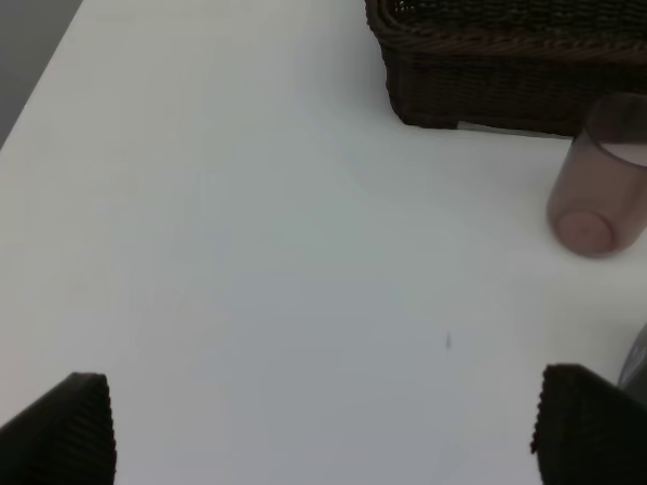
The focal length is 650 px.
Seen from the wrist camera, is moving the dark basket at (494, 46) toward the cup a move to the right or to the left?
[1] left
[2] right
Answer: 2
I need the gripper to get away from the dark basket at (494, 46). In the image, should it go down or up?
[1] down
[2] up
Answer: 1
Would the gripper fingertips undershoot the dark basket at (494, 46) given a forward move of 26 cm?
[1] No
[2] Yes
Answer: 2
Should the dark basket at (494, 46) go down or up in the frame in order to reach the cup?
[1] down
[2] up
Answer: 1
